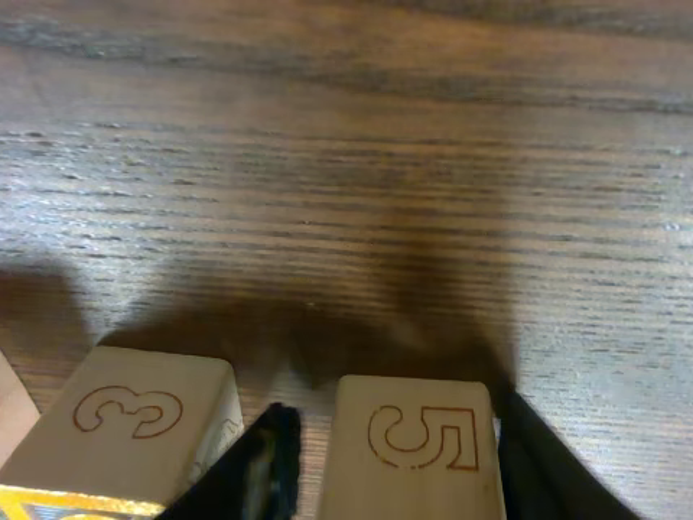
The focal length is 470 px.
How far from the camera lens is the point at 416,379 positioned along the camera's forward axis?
0.089 m

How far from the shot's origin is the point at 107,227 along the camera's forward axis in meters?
0.082

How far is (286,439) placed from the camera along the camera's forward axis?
92 mm

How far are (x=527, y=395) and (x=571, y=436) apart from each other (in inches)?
0.69

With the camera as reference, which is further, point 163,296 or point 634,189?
point 163,296

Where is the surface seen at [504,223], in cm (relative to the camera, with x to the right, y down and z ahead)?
(2.4, -0.6, 7.0)

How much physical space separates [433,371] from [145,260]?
5.7 cm

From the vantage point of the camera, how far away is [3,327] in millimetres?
100

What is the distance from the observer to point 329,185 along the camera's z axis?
71 mm

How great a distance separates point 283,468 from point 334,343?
0.026 m

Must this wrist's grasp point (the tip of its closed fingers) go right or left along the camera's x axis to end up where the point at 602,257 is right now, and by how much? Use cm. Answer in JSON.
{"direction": "right", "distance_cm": 3.4}

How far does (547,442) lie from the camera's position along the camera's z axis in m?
0.073

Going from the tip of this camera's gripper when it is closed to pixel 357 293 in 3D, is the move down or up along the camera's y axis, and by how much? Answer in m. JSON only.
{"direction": "up", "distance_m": 0.028}

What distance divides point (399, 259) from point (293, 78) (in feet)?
0.105

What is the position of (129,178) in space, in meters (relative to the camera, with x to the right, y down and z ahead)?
(-0.034, -0.013, 0.075)

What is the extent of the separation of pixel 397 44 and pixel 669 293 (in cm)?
5.9

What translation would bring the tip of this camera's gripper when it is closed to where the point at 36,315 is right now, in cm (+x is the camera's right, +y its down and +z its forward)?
(-6.7, -2.3, 0.2)

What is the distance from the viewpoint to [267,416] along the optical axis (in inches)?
3.38

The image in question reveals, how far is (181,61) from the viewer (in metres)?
0.064

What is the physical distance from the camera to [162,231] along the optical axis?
0.264 feet

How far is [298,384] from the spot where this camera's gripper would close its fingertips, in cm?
1.8

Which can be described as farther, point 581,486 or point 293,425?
point 293,425

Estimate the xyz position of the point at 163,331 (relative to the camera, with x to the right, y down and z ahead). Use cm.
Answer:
(-3.6, 1.4, 9.5)

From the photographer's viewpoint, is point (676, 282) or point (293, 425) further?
point (293, 425)

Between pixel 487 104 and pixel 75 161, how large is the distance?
0.062m
